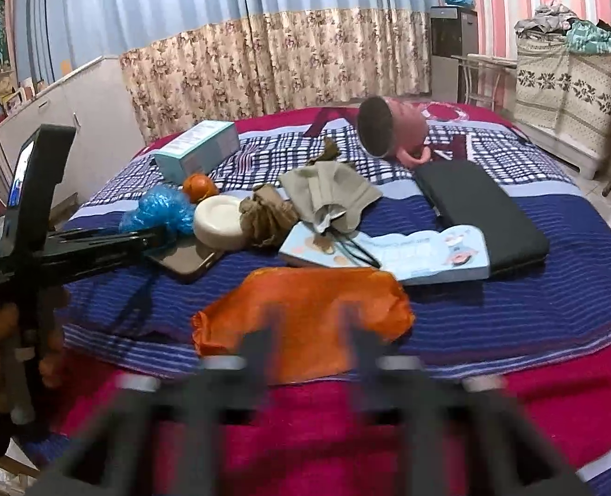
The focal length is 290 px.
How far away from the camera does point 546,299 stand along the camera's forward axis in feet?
0.503

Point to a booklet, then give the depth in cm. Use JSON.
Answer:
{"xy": [402, 254], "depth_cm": 20.5}

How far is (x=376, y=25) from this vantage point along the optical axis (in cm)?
201.1

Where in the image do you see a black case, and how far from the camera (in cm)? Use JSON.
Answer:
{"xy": [481, 203], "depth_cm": 22.1}

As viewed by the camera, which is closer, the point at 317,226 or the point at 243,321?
the point at 243,321

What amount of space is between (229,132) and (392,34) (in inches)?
105.43

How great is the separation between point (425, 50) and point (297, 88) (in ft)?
4.636

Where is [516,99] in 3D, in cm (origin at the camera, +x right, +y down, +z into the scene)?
(151.7, -104.4, 143.1)

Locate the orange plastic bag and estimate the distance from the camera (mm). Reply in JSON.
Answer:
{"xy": [308, 305], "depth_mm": 160}

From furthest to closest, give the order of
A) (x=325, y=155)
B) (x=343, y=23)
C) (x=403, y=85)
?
(x=403, y=85)
(x=343, y=23)
(x=325, y=155)

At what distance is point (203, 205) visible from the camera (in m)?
0.253

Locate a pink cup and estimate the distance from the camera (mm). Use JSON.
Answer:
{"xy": [395, 126], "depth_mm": 289}

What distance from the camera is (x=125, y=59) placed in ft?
5.113

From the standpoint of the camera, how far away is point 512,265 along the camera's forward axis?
17.4 cm

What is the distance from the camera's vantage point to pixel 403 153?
0.302 metres

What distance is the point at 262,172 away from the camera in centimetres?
34.6

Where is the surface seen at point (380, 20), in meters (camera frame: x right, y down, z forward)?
(0.692, -2.098, 1.977)

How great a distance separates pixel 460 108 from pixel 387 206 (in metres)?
0.320

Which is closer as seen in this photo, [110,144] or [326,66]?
[110,144]

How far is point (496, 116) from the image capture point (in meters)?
0.392

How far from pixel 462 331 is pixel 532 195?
19.9cm
